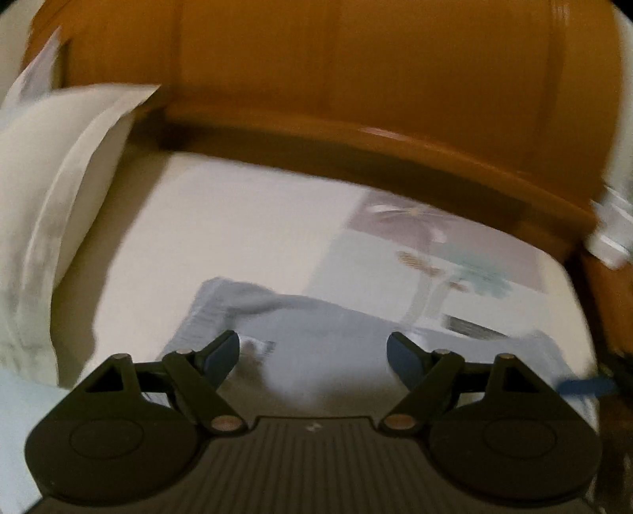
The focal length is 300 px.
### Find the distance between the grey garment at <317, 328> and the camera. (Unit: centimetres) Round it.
17

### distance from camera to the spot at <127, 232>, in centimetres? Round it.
26

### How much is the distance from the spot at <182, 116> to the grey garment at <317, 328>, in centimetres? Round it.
40

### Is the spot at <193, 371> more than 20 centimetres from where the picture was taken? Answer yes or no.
no

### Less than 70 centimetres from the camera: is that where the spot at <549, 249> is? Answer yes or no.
yes

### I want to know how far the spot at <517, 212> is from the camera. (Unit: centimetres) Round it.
29

